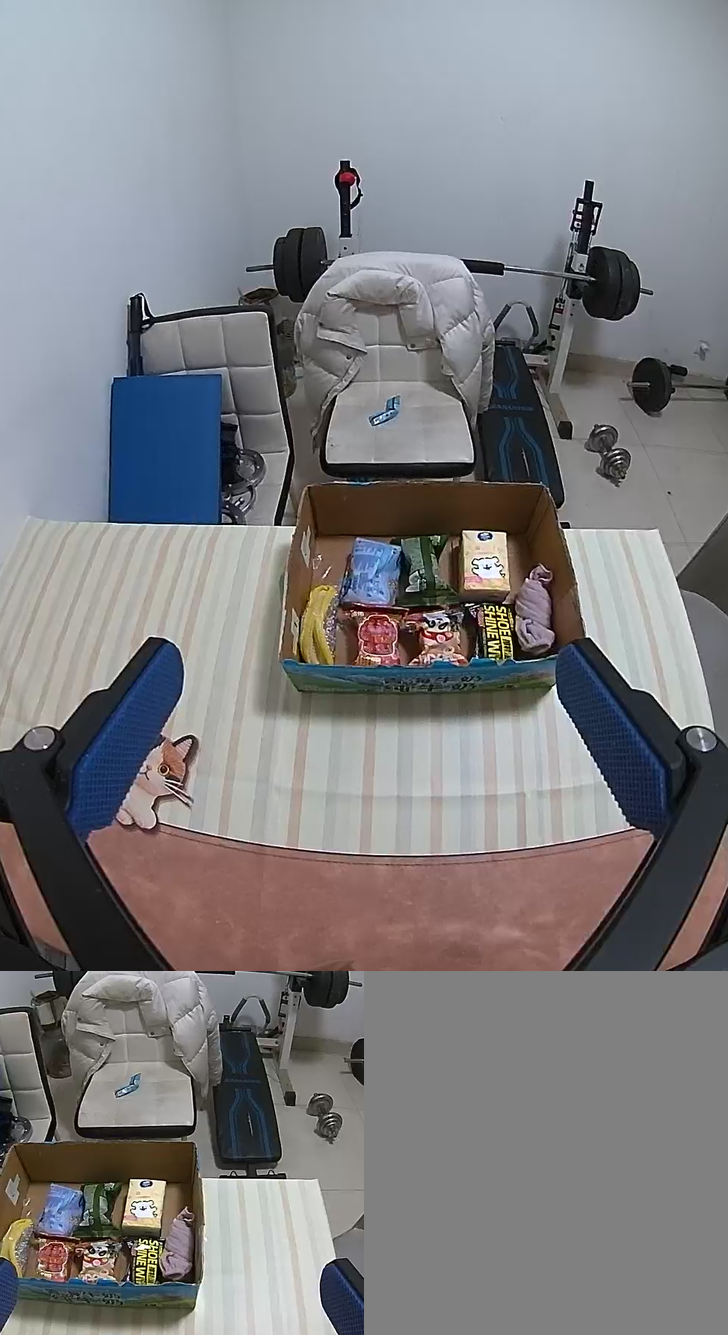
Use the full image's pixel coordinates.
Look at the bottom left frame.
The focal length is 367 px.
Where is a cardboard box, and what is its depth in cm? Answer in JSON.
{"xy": [5, 1193], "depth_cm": 56.3}
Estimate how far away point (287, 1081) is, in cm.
192.6
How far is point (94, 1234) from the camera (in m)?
0.565
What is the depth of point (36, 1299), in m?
0.512
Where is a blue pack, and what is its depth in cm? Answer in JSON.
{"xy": [61, 1208], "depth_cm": 57.7}
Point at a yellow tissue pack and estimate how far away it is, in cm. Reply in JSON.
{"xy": [144, 1208], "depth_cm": 56.7}
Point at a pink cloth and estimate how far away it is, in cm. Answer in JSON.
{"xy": [180, 1246], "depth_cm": 52.3}
